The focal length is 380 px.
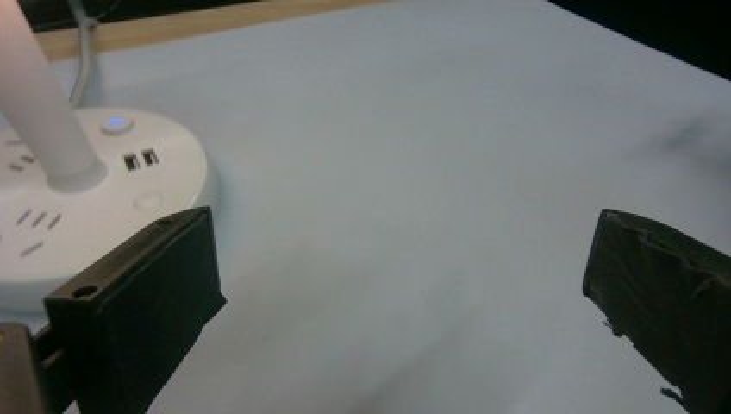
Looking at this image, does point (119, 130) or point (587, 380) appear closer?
point (587, 380)

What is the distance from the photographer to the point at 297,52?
0.342 meters

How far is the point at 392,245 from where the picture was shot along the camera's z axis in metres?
0.212

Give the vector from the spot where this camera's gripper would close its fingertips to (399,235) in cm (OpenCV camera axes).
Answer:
(1.0, 0.9, 10.5)

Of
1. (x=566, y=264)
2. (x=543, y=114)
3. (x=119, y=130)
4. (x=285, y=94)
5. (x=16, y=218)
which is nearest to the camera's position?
(x=16, y=218)

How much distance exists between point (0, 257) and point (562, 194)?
0.306 m

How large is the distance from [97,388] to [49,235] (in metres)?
0.128

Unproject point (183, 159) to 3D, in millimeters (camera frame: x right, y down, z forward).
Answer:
(-94, -25, 193)

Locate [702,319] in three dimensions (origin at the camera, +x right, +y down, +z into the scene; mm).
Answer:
(55, 18, 61)

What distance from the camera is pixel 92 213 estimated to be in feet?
0.535

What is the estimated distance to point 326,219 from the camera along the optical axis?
0.716 ft

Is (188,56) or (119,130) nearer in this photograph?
(119,130)

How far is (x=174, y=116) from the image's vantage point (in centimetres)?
26.0

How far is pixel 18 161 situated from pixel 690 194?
0.426 meters

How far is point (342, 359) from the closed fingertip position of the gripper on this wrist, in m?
0.083

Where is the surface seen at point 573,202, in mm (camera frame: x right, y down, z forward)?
(144, -3, 258)

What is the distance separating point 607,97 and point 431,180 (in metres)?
0.244

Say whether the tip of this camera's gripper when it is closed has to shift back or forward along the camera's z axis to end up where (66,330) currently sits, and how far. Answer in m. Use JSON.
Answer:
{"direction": "back", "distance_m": 0.056}

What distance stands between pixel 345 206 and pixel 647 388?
0.178m

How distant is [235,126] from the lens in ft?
0.859

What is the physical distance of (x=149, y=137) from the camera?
0.200 metres

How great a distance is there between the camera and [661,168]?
30.1cm

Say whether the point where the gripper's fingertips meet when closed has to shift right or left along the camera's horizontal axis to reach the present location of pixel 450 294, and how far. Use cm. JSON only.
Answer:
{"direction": "right", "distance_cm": 3.5}

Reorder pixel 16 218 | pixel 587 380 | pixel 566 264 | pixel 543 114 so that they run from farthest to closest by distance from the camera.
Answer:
1. pixel 543 114
2. pixel 566 264
3. pixel 587 380
4. pixel 16 218

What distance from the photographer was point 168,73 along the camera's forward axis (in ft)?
0.961

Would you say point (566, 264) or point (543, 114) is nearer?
point (566, 264)

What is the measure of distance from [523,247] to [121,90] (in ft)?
0.978
